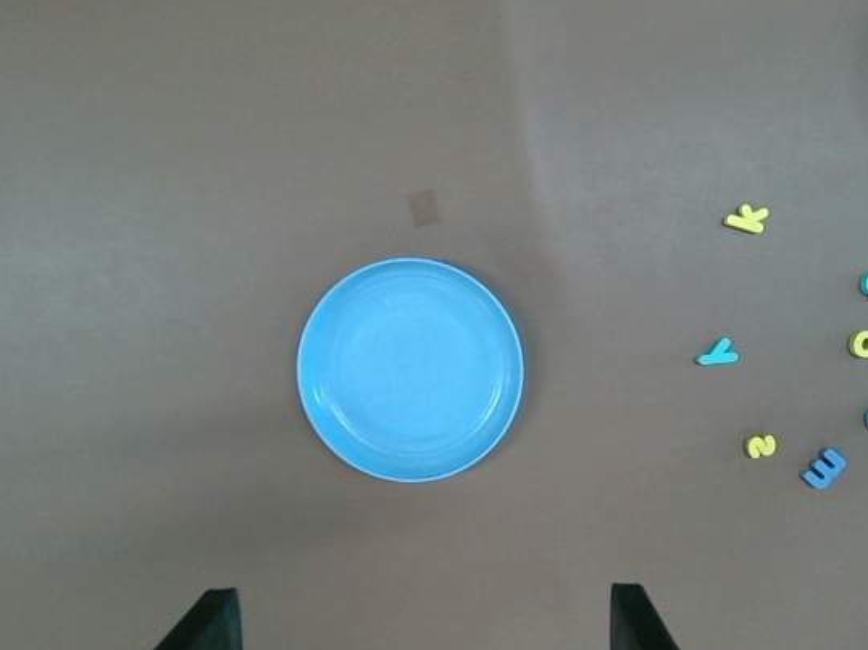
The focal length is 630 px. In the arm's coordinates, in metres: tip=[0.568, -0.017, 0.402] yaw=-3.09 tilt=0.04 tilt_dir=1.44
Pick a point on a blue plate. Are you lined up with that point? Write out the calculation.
Blue plate: at (410, 362)
Spot straight below the gripper: (460, 372)
Error right in the picture ≈ -0.046 m
Error up in the picture ≈ 0.009 m
Picture right, in the arm's axes = (cos(yaw), sin(yaw)) = (cos(-3.09), sin(-3.09)) = (-0.999, -0.052)
Picture up, in the arm's axes = (-sin(yaw), cos(yaw)) = (0.052, -0.999)
Move = error right × picture right + error up × picture up = -0.046 × (-0.999, -0.052) + 0.009 × (0.052, -0.999) = (0.046, -0.007) m
Target = tip + move = (0.568, -0.017) + (0.046, -0.007) = (0.614, -0.024) m
Length of the move = √(0.046² + (-0.007)²) = 0.047 m
Lined up (within 0.02 m)? 0.047 ≥ 0.02, so no
